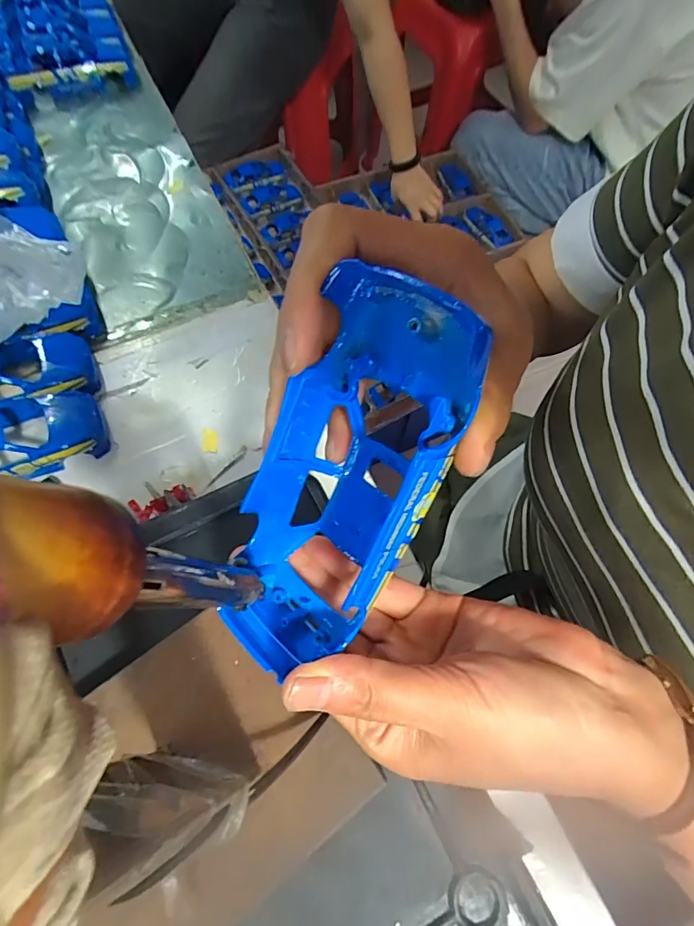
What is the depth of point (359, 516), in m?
0.149
